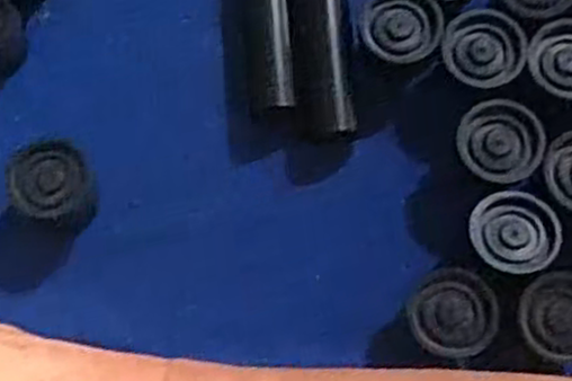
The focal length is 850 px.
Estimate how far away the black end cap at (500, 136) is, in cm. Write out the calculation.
Opposite edges: (455, 141), (546, 141)
True size ≈ 3.8 cm
Size in the image = 546 - 455 = 91 px
Distance = focal length * true size / size in the image = 850 * 3.8 / 91 = 35.5 cm
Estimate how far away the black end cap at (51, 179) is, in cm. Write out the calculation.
Opposite edges: (5, 185), (97, 185)
True size ≈ 4.0 cm
Size in the image = 97 - 5 = 92 px
Distance = focal length * true size / size in the image = 850 * 4.0 / 92 = 37.0 cm
